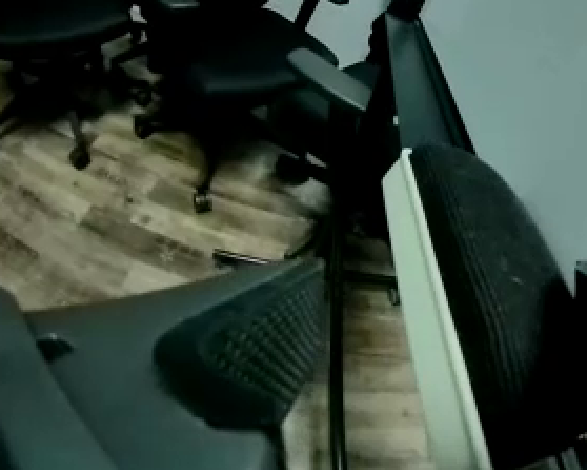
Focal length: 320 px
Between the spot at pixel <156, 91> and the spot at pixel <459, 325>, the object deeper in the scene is the spot at pixel <156, 91>.
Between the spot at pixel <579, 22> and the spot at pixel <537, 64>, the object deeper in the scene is the spot at pixel <537, 64>.
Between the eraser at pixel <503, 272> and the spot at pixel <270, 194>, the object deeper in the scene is the spot at pixel <270, 194>.
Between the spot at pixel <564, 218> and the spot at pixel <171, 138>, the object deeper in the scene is the spot at pixel <171, 138>.
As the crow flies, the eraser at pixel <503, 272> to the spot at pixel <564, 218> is 3.5 cm.
